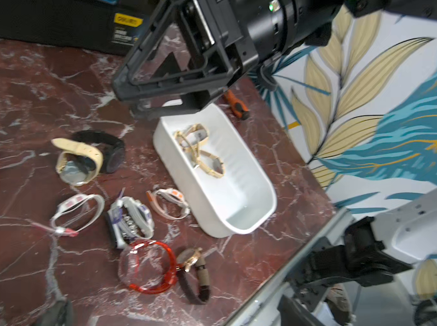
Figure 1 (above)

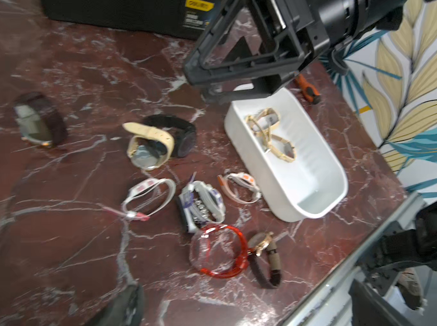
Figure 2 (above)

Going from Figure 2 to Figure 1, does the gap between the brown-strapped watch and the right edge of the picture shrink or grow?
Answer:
Grow.
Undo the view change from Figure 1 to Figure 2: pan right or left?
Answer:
Right.
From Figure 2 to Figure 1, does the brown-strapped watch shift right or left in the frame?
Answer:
Left.
